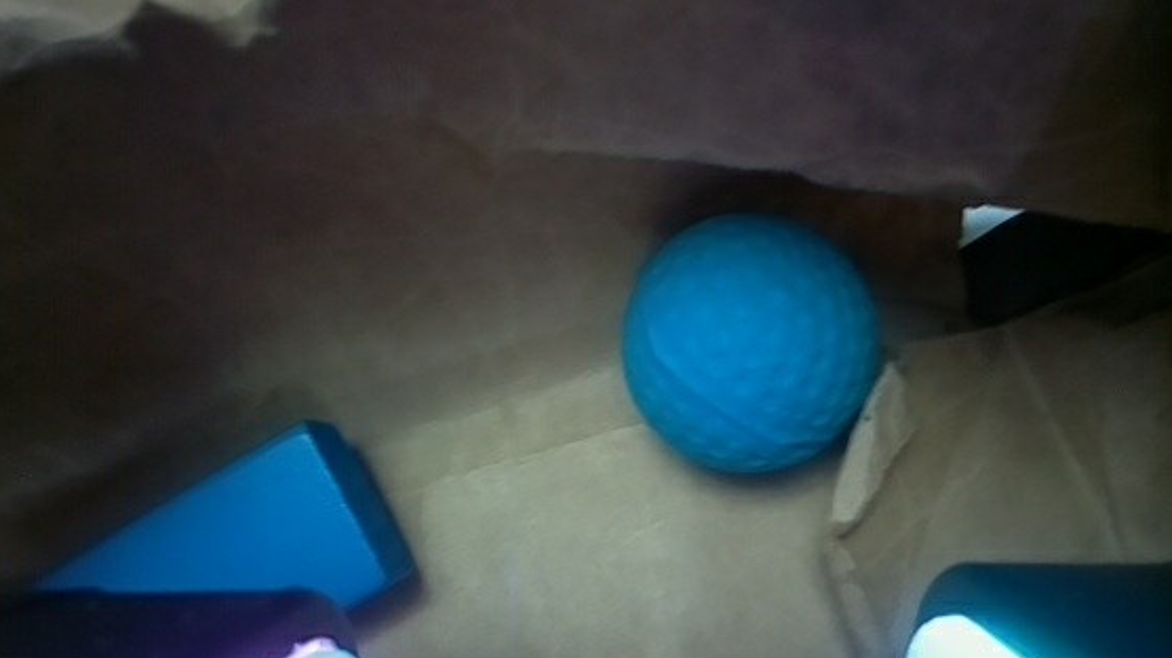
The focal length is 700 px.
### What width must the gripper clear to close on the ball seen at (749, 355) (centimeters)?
3.7 centimeters

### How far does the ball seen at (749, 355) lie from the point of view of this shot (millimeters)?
93 millimeters

